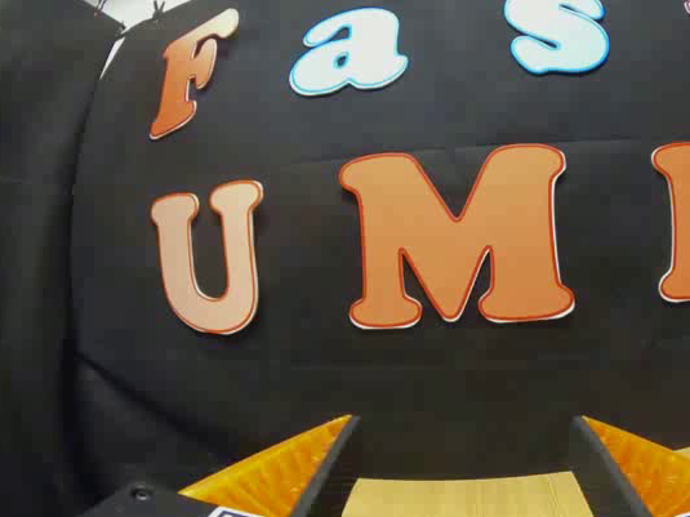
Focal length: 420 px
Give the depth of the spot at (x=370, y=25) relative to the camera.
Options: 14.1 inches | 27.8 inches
27.8 inches
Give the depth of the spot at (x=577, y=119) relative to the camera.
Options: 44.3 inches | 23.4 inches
23.4 inches
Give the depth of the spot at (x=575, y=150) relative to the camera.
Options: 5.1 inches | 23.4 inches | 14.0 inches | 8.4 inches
23.4 inches
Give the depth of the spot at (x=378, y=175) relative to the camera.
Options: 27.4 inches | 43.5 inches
27.4 inches
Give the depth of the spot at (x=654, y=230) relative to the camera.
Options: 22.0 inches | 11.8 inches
22.0 inches
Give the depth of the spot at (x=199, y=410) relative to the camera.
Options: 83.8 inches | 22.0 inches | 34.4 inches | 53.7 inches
34.4 inches
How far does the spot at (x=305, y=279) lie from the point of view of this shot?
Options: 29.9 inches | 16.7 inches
29.9 inches
